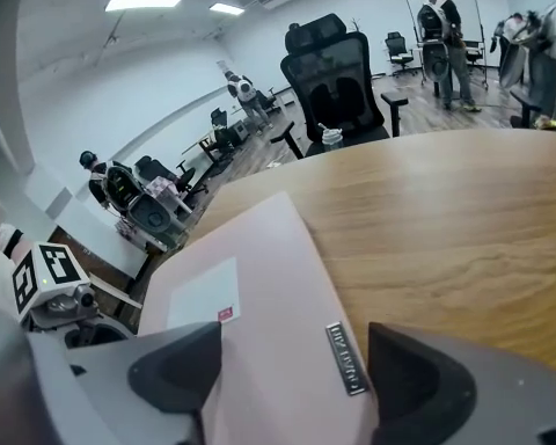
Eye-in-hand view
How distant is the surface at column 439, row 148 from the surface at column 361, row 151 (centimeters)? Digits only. 11.3
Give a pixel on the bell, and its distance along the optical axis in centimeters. Can't see any bell
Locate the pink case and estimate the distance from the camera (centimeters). column 269, row 282, 11.6 cm
